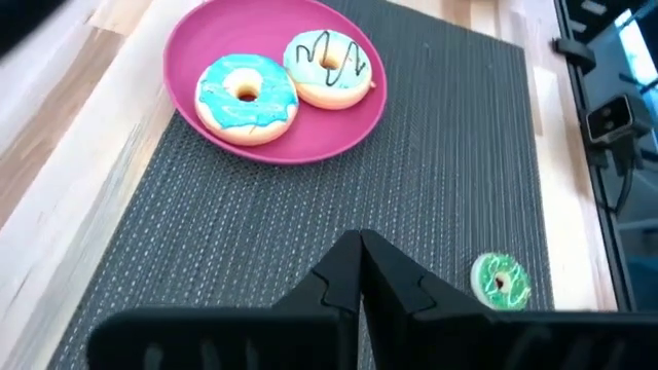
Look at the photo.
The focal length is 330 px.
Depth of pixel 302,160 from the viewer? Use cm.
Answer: 25.9
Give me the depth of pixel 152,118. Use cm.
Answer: 27.7
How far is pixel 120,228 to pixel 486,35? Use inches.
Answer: 18.2
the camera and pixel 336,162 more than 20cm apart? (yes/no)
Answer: yes
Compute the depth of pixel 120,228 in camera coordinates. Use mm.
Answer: 237
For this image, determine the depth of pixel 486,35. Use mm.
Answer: 429
